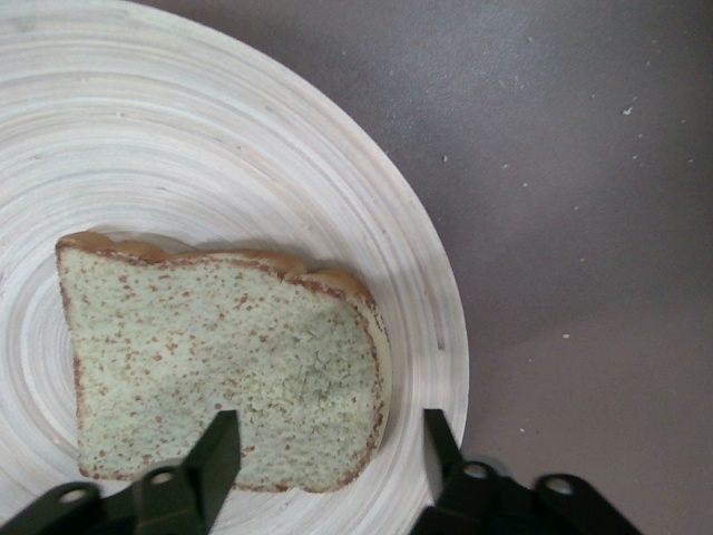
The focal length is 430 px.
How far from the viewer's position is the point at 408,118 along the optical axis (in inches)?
7.64

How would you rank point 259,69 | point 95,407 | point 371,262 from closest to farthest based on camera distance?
point 259,69
point 371,262
point 95,407

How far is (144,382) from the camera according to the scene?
7.56 inches

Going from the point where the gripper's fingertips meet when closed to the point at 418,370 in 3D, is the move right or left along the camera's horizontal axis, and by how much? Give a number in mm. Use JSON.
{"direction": "right", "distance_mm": 35}

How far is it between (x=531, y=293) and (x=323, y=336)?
0.11 m

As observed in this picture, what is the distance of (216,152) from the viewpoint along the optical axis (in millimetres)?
172

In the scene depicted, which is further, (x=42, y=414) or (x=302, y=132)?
(x=42, y=414)

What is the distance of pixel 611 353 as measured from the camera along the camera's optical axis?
21.7 cm

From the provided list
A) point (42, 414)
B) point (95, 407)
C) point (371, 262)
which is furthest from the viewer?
point (42, 414)

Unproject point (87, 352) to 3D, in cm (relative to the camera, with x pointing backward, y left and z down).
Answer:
(-18.9, 12.0, 3.7)

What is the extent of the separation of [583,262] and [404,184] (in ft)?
0.35

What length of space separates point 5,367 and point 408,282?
203 mm

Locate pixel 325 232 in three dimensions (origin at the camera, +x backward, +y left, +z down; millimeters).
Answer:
(-177, 14, -15)

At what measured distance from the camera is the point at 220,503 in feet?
0.43

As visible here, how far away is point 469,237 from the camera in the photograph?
20.6cm

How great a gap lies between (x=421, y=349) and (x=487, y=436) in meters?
0.09

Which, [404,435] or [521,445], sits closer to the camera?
[404,435]

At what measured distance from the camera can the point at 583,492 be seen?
0.328ft

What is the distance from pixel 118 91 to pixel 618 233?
0.738 feet

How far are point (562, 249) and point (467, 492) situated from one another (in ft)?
0.46

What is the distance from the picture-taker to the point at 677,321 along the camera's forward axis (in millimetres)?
213

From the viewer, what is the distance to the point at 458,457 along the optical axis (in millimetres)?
120

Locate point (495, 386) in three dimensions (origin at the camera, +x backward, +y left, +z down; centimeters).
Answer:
(-22.3, -7.1, 6.1)

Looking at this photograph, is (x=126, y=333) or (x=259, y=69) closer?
(x=259, y=69)

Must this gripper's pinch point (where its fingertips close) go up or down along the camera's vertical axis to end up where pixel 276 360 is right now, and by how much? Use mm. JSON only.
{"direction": "up", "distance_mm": 21}

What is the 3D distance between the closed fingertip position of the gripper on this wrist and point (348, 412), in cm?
2.2

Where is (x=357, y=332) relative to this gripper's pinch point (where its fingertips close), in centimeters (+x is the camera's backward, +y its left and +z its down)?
(-0.8, -1.0, -3.4)
